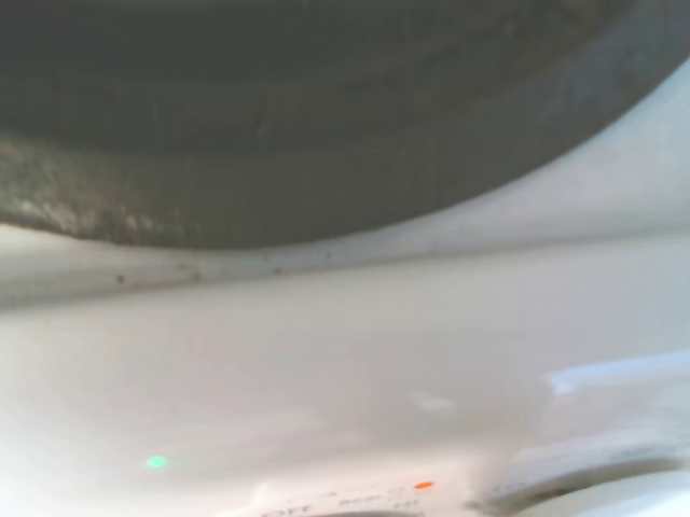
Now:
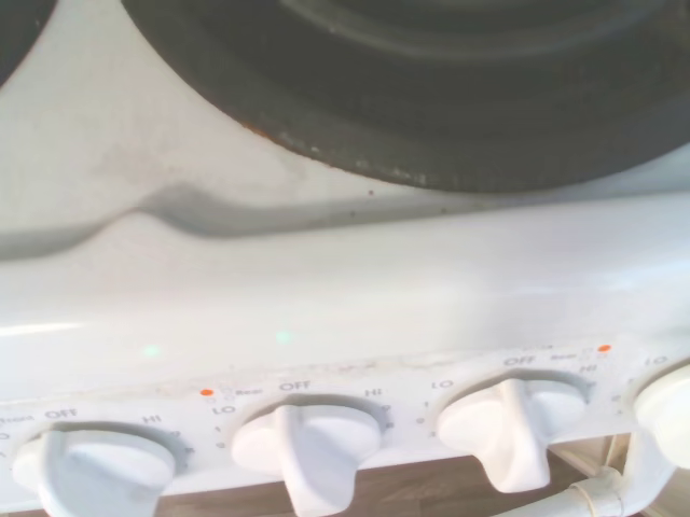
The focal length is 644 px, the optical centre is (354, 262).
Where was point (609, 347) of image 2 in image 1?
[431, 483]
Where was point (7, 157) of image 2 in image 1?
out of view
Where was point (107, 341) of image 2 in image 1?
out of view
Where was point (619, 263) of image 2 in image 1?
[428, 379]
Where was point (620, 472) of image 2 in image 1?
out of view
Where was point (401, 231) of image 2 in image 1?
[10, 333]
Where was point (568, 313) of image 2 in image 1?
[349, 458]
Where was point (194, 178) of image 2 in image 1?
out of view
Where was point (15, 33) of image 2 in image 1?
out of view
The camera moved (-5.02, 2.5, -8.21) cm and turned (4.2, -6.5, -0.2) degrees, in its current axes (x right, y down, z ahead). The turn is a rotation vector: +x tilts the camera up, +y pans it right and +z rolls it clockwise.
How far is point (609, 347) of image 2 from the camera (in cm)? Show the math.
In image 1: (431, 483)
Lens distortion: small
Without the rotation = (431, 483) rotated by (-4.2, 6.5, 0.2) degrees = (509, 543)
Shift in y = 543 - 347 = 196 px
Pixels from centre = 543 - 262 = 281 px
Depth = (focal length * move down - pixels from centre * move ahead) / shift = (644 * 2.5 - 281 * (-8.21)) / 196 = (1610 - (-2307.01)) / 196 = 3917.01 / 196 = 20.0 cm
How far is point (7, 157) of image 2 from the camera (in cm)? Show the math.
In image 1: out of view, so can't triangulate
Depth by eye: about 18.5 cm
